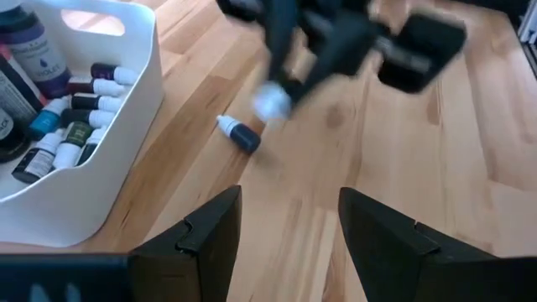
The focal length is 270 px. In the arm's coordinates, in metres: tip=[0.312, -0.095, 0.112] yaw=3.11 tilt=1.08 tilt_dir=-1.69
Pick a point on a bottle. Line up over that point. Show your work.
Bottle: at (38, 55)
Where the gripper would land: (261, 281)
Gap right in the picture ≈ -0.205 m
Gap up in the picture ≈ 0.158 m
Picture right, in the arm's axes = (cos(yaw), sin(yaw)) = (cos(3.11), sin(3.11)) = (-1.000, 0.032)
Picture up, in the arm's axes = (-sin(yaw), cos(yaw)) = (-0.032, -1.000)
Move = gap right × picture right + gap up × picture up = -0.205 × (-1.000, 0.032) + 0.158 × (-0.032, -1.000) = (0.200, -0.165) m
Goal = tip + move = (0.312, -0.095) + (0.200, -0.165) = (0.512, -0.260) m
Distance to move = √(0.200² + (-0.165)²) = 0.259 m
Lined up to begin with (within 0.02 m)? 0.259 ≥ 0.02, so no
